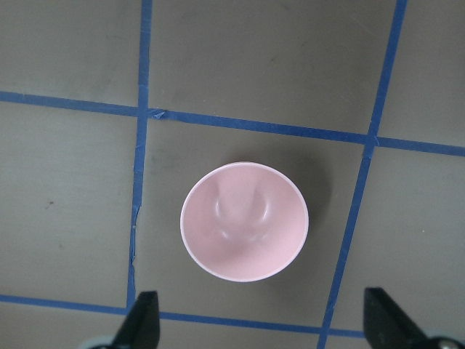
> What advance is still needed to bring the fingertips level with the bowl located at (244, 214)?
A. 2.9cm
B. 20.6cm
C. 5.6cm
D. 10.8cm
B
